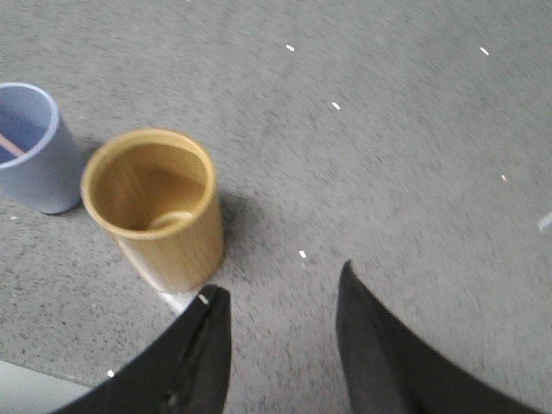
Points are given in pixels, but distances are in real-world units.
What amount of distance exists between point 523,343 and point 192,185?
30.8 cm

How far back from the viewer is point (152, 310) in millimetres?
360

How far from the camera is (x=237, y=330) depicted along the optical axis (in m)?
0.356

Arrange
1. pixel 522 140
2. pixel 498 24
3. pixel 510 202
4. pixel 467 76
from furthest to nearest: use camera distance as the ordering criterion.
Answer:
pixel 498 24 → pixel 467 76 → pixel 522 140 → pixel 510 202

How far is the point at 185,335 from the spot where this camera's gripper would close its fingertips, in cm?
3.8

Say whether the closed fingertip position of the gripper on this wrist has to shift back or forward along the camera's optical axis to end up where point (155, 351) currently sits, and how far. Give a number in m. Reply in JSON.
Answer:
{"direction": "back", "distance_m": 0.036}

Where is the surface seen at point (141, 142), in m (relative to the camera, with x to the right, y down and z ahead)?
(-0.090, -0.037, 0.290)

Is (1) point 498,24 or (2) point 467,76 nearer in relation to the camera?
(2) point 467,76

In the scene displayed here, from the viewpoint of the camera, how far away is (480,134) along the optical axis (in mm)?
463

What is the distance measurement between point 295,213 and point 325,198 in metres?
0.035

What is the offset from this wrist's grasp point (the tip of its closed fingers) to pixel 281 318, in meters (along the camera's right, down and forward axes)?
(0.004, 0.072, 0.246)

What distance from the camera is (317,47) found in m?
0.511

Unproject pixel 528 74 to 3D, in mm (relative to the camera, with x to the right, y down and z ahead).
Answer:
(302, -145, 507)

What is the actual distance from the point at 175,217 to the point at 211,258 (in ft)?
0.247

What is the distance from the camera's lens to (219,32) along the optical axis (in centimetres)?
51.4

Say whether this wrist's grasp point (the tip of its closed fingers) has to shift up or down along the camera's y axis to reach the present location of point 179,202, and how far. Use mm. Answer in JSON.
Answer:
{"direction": "up", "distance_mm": 27}

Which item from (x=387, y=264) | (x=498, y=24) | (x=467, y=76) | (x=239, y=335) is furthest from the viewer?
(x=498, y=24)

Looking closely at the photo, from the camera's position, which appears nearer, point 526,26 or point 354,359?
point 354,359

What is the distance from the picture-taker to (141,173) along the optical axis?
1.042 feet

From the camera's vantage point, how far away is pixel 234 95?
471 millimetres

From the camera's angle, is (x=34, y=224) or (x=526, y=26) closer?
(x=34, y=224)

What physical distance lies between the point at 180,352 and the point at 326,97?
42.9cm

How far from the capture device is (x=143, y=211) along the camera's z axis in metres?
0.363

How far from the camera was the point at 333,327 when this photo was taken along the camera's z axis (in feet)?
1.187

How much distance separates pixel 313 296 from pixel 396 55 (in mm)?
312

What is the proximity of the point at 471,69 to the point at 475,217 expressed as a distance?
0.645 ft

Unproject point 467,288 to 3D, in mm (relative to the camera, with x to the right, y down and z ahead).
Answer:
(174, 82, 383)
